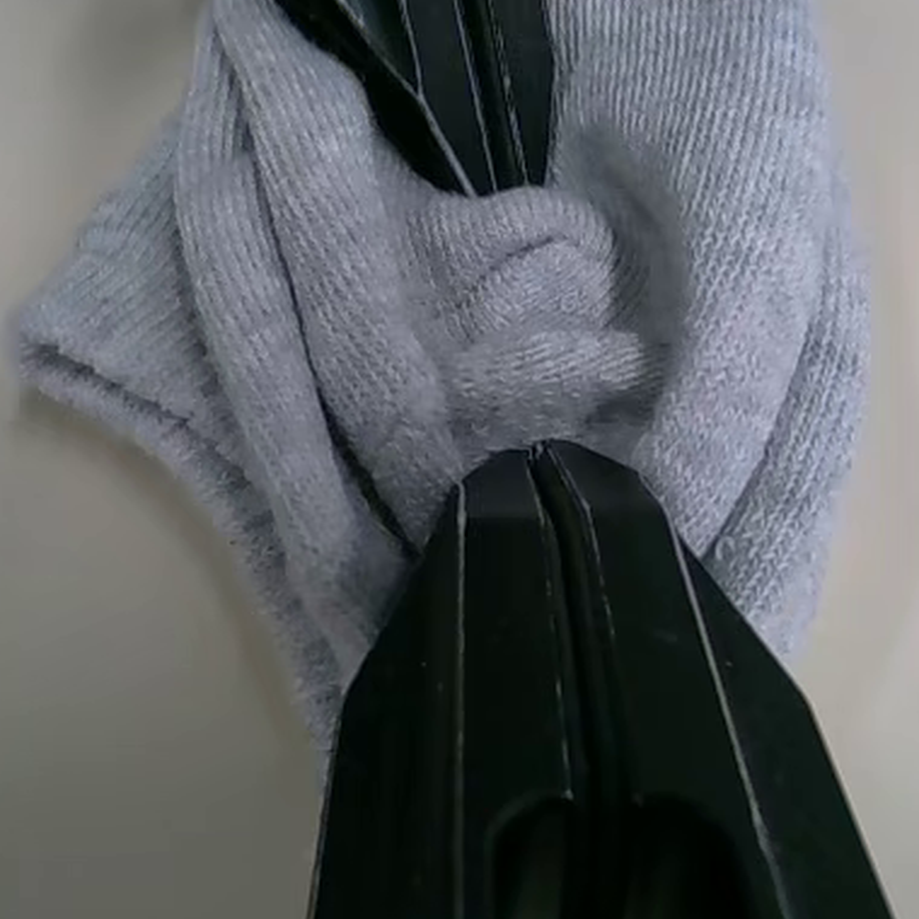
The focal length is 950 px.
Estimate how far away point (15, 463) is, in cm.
10.7
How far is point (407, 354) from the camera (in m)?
0.09
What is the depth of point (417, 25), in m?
0.11
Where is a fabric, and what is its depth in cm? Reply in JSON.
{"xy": [320, 332], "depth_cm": 9.4}
